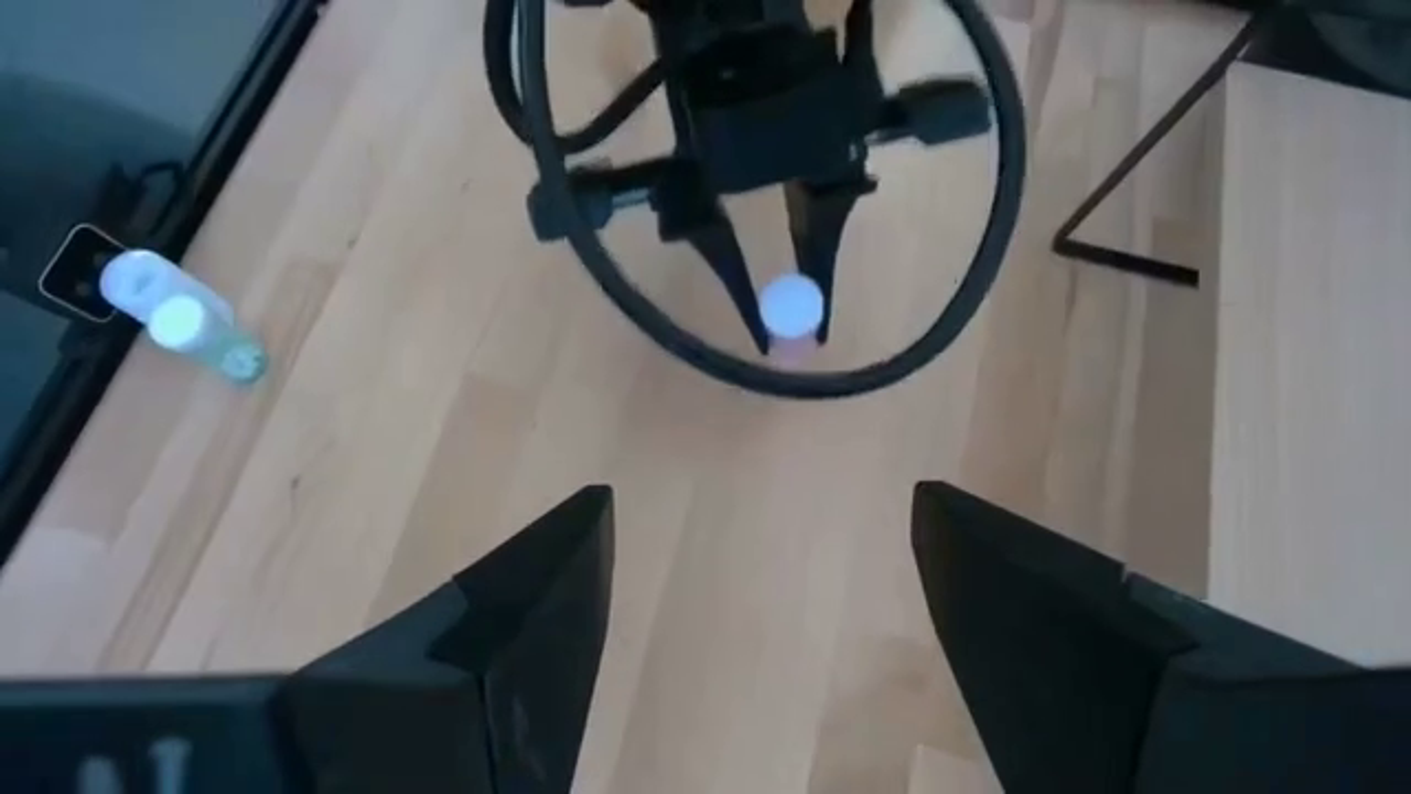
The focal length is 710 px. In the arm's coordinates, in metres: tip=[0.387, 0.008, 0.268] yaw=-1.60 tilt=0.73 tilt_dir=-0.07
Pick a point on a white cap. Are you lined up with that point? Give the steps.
White cap: pixel (790, 298)
Spot straight below the gripper: (713, 618)
Offset right in the picture ≈ 0.028 m
Offset up in the picture ≈ 0.123 m
Picture right, in the arm's axes = (cos(yaw), sin(yaw)) = (cos(-1.60), sin(-1.60)) = (-0.029, -1.000)
Picture up, in the arm's axes = (-sin(yaw), cos(yaw)) = (1.000, -0.029)
Move = offset right × picture right + offset up × picture up = 0.028 × (-0.029, -1.000) + 0.123 × (1.000, -0.029) = (0.122, -0.032) m
Goal = tip + move = (0.387, 0.008) + (0.122, -0.032) = (0.509, -0.024) m
Length of the move = √(0.122² + (-0.032)²) = 0.126 m
Lined up (within 0.02 m)? 0.126 ≥ 0.02, so no
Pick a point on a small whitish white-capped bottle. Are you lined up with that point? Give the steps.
Small whitish white-capped bottle: pixel (148, 287)
Spot straight below the gripper: (713, 618)
Offset right in the picture ≈ -0.284 m
Offset up in the picture ≈ 0.152 m
Picture right, in the arm's axes = (cos(yaw), sin(yaw)) = (cos(-1.60), sin(-1.60)) = (-0.029, -1.000)
Picture up, in the arm's axes = (-sin(yaw), cos(yaw)) = (1.000, -0.029)
Move = offset right × picture right + offset up × picture up = -0.284 × (-0.029, -1.000) + 0.152 × (1.000, -0.029) = (0.160, 0.280) m
Goal = tip + move = (0.387, 0.008) + (0.160, 0.280) = (0.547, 0.288) m
Length of the move = √(0.160² + 0.280²) = 0.322 m
Lined up (within 0.02 m)? 0.322 ≥ 0.02, so no
